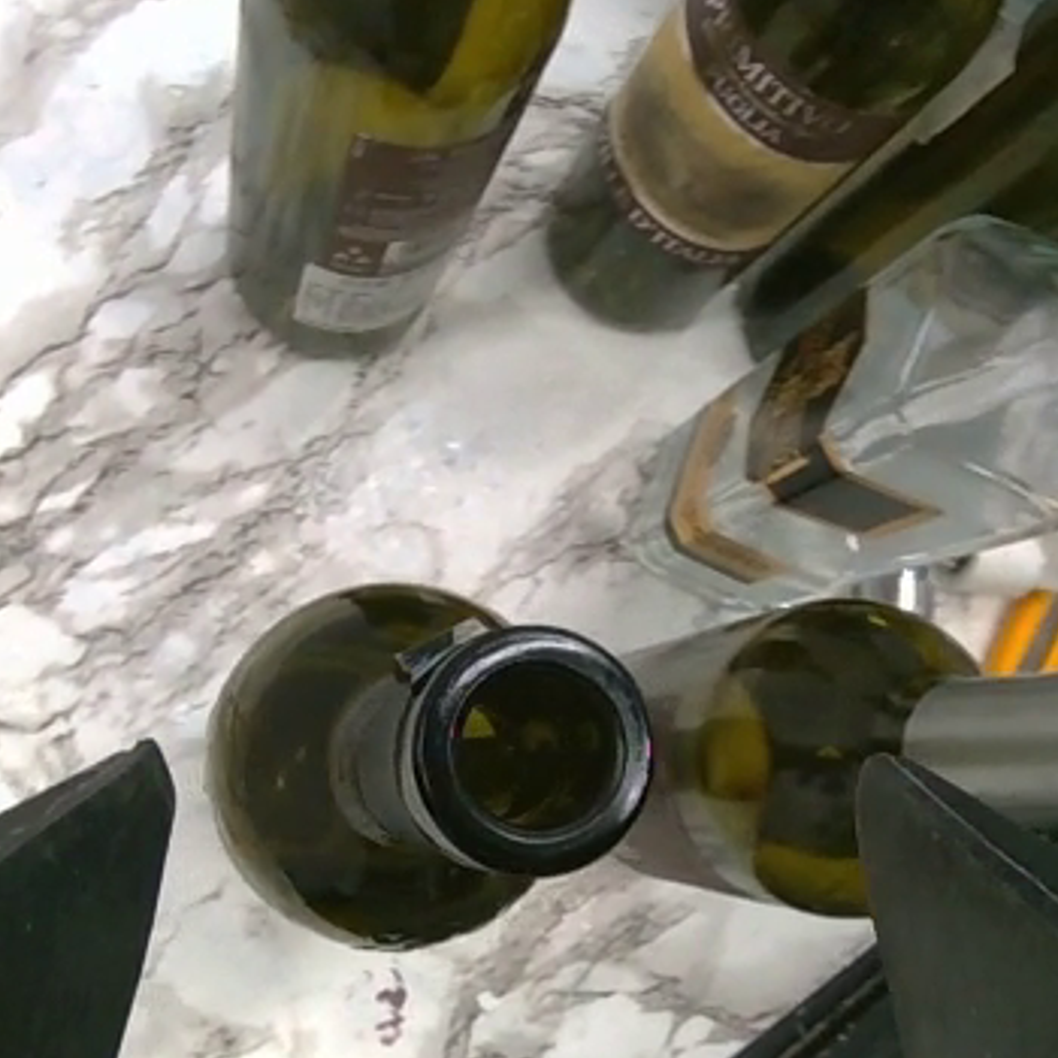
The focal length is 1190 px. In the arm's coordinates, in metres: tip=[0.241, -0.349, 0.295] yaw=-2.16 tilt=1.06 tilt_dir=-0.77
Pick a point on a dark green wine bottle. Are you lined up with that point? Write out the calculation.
Dark green wine bottle: pixel (835, 4)
Going straight down, the gripper lands at: (512, 781)
Gap right in the image ~ 0.103 m
Gap up in the image ~ 0.191 m
Image right, in the arm's axes = (cos(yaw), sin(yaw)) = (cos(-2.16), sin(-2.16)) = (-0.556, -0.831)
Image up, in the arm's axes = (-sin(yaw), cos(yaw)) = (0.831, -0.556)
Move = gap right * image right + gap up * image up = 0.103 * (-0.556, -0.831) + 0.191 * (0.831, -0.556) = (0.101, -0.192) m
New position = tip + move = (0.241, -0.349) + (0.101, -0.192) = (0.342, -0.541) m
Length of the move = sqrt(0.101**2 + (-0.192)**2) = 0.217 m
Lined up (within 0.02 m)? 0.217 >= 0.02, so no
